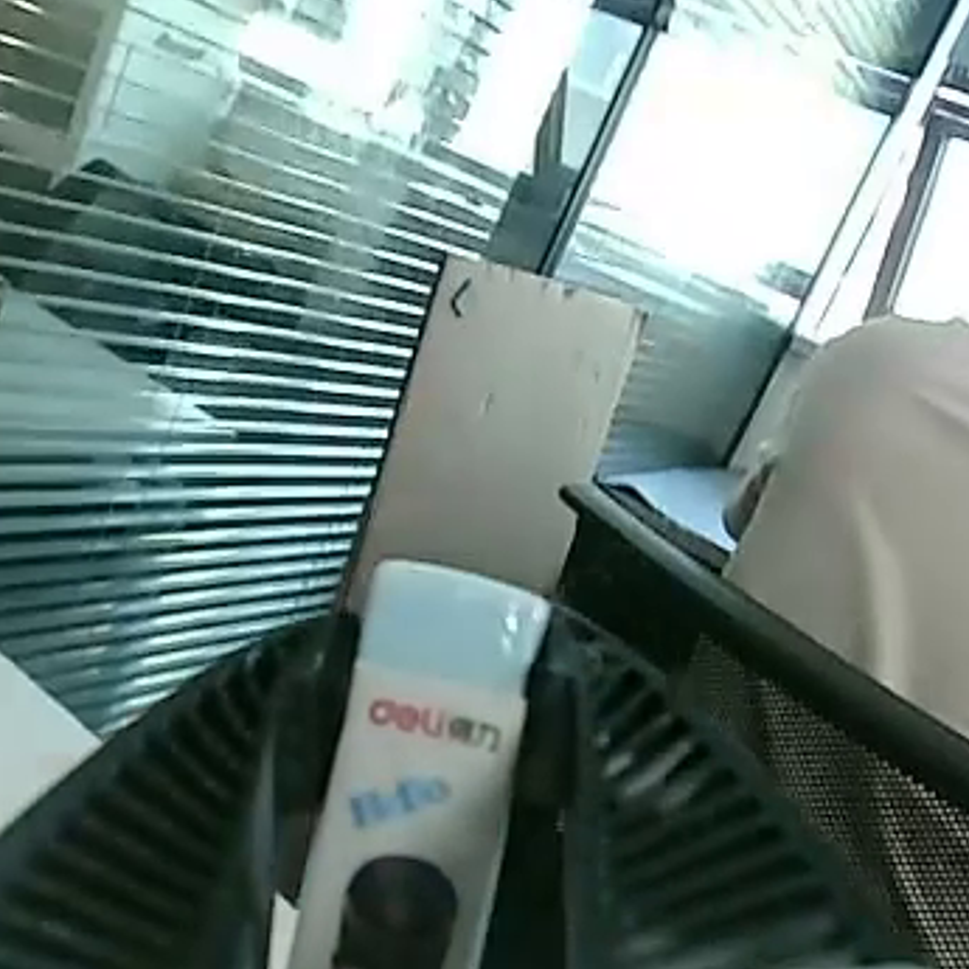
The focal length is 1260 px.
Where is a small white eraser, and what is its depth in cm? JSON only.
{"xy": [419, 807], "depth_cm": 12.4}
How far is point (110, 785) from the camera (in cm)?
10.5
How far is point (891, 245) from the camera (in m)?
2.285
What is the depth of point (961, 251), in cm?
225.1
